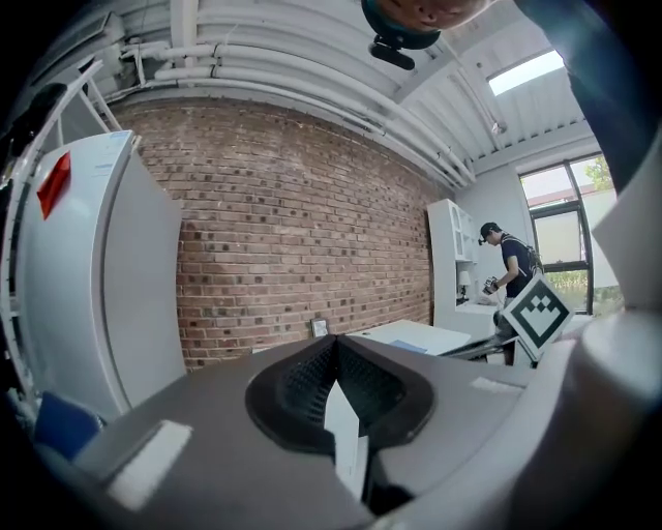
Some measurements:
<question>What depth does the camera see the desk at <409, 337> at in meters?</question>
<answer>0.862 m</answer>
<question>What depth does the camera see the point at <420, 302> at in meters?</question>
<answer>1.437 m</answer>
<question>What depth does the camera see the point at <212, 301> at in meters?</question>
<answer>0.676 m</answer>
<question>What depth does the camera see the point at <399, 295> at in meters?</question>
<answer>1.296 m</answer>
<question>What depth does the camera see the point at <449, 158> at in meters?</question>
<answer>1.478 m</answer>
